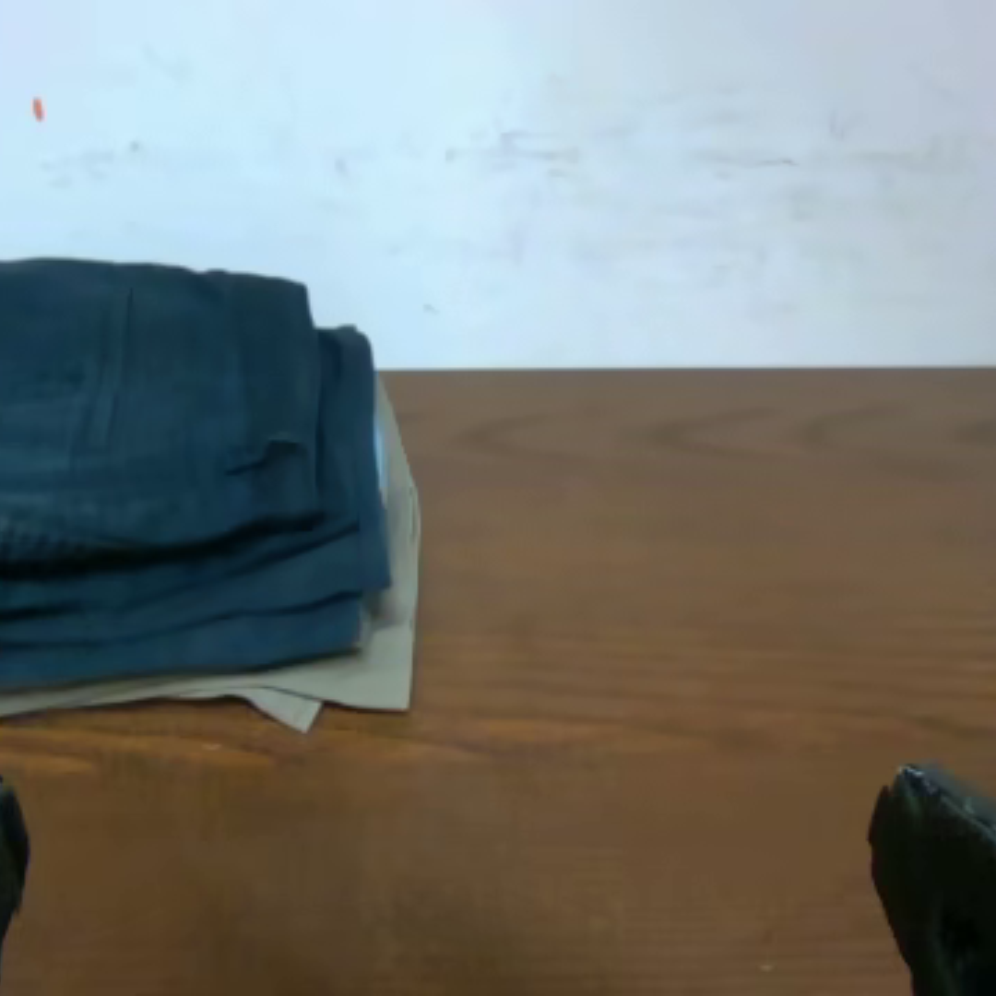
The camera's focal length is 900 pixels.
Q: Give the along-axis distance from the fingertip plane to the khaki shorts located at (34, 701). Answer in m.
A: 0.189 m.
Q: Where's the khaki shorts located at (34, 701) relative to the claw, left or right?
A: Confirmed: left.
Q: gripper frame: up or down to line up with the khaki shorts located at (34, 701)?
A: The gripper should go down.
